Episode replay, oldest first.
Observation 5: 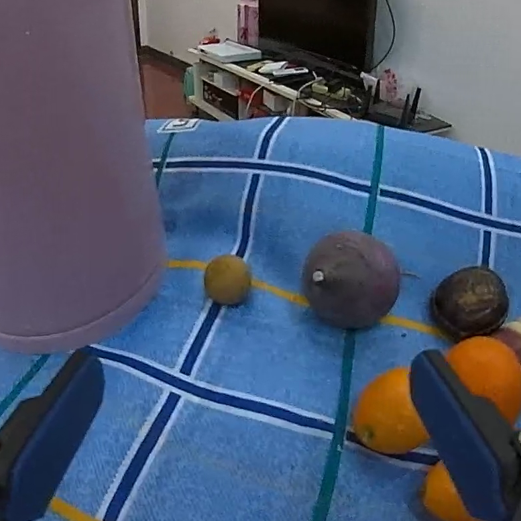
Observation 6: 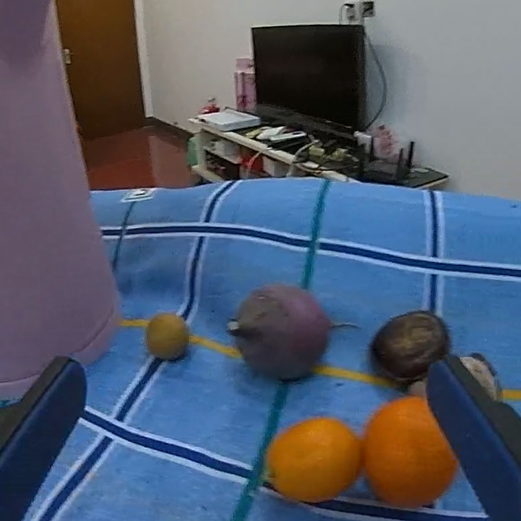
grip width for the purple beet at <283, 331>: 49 millimeters
